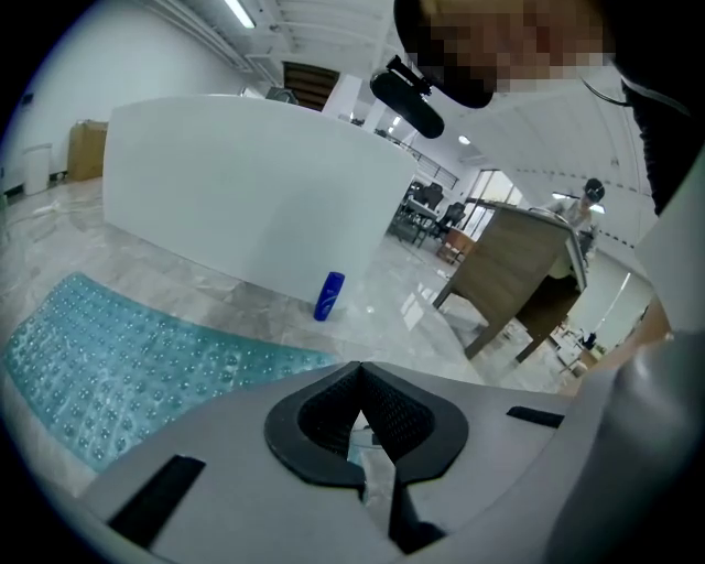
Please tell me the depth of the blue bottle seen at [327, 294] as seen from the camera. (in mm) about 501 millimetres
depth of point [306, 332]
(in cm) about 47.9 centimetres
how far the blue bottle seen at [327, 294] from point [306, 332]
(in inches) about 5.1 inches
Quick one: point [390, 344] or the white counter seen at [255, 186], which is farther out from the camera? point [390, 344]
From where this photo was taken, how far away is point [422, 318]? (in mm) about 874 millimetres
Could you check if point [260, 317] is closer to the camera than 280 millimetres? no
